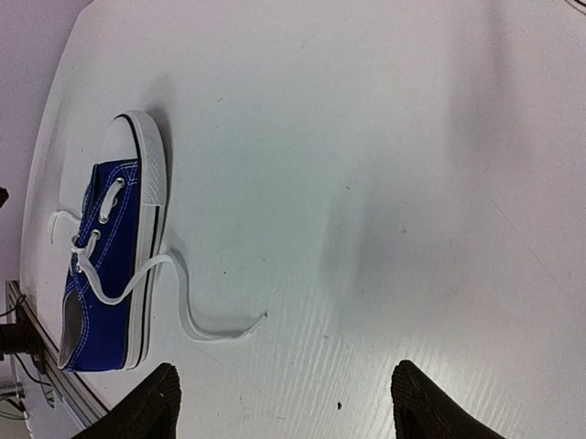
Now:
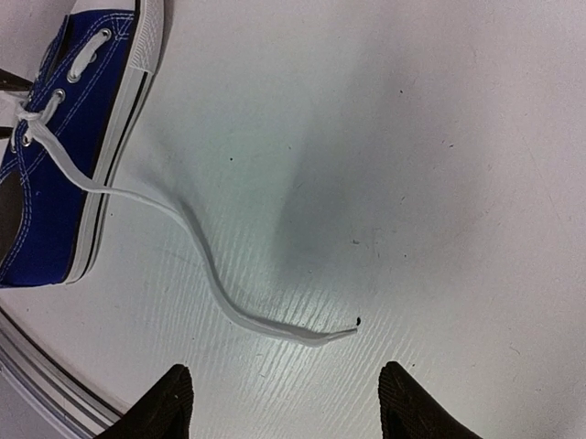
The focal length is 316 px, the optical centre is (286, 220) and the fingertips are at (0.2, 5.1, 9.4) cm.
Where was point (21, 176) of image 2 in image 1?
[78, 294]
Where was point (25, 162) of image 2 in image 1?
[80, 283]
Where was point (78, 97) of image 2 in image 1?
[109, 234]
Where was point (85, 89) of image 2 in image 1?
[113, 227]
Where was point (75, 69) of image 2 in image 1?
[103, 213]
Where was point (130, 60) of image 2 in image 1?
[142, 200]
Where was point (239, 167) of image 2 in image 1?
[230, 278]
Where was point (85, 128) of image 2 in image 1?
[119, 258]
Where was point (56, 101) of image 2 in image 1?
[94, 238]
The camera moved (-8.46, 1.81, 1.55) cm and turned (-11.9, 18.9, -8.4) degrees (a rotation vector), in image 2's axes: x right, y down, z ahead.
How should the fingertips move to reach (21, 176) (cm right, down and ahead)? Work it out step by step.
Same point in image 1: (78, 294)
Lens distortion: large, but it mostly cancels out here
Without the rotation = (78, 294) rotated by (11.9, -18.9, 8.4) degrees = (-122, 190)
Parallax in x = -122 - 21 = -143 px
Pixels from centre = -122 - 286 = -408 px
Depth = (focal length · move right - pixels from centre · move ahead) / parallax = (316 · (-8.46) - (-408) · 1.55) / (-143) = (-2673.36 - (-632.4)) / (-143) = -2040.96 / (-143) = 14.3 cm
Right of the camera ≈ -16.0 cm
Down from the camera ≈ -2.6 cm
Offset = (right, down, depth) - fingertips = (-16.0, -2.6, 14.3) - (0.2, 5.1, 9.4) = (-16.2, -7.7, 4.9) cm
Is that point where the fingertips would close? no
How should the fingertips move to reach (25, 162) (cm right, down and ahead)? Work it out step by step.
Same point in image 1: (80, 283)
Lens distortion: large, but it mostly cancels out here
Without the rotation = (80, 283) rotated by (11.9, -18.9, 8.4) degrees = (-119, 176)
Parallax in x = -119 - 25 = -144 px
Pixels from centre = -119 - 286 = -405 px
Depth = (focal length · move right - pixels from centre · move ahead) / parallax = (316 · (-8.46) - (-405) · 1.55) / (-144) = (-2673.36 - (-627.75)) / (-144) = -2045.61 / (-144) = 14.2 cm
Right of the camera ≈ -15.6 cm
Down from the camera ≈ -3.5 cm
Offset = (right, down, depth) - fingertips = (-15.6, -3.5, 14.2) - (0.2, 5.1, 9.4) = (-15.8, -8.6, 4.8) cm
Is that point where the fingertips would close? no
